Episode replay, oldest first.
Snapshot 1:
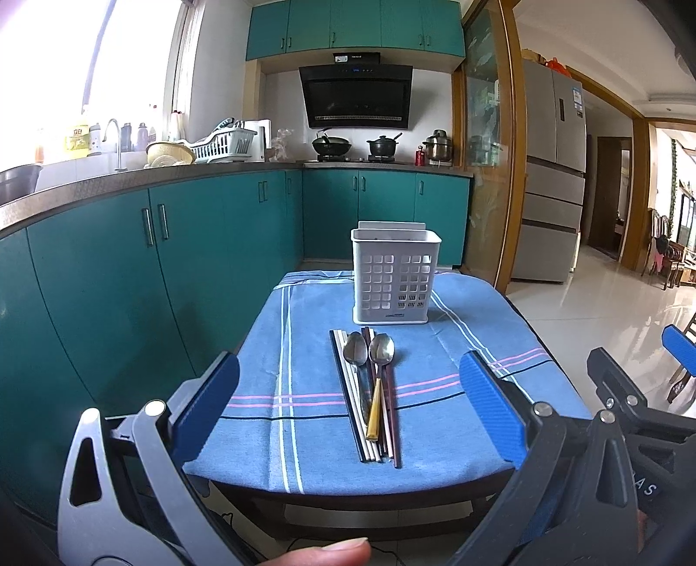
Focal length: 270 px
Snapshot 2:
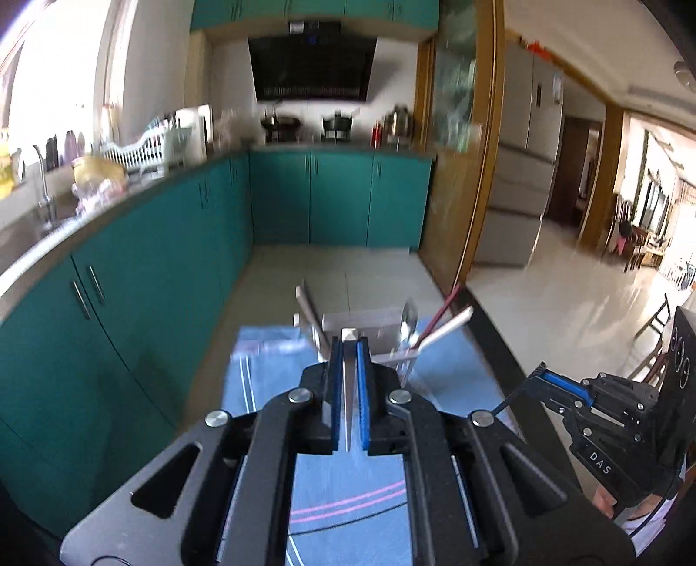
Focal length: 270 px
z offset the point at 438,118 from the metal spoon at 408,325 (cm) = 122
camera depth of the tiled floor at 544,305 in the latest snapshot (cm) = 160
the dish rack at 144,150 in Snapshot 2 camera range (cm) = 72
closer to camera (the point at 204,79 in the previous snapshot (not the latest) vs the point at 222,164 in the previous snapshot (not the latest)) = point at 222,164 in the previous snapshot (not the latest)
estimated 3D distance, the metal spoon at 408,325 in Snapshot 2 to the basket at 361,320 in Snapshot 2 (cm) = 7
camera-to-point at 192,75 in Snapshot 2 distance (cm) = 126
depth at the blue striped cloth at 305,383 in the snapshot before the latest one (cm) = 33
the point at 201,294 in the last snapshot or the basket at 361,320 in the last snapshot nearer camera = basket at 361,320 in the last snapshot
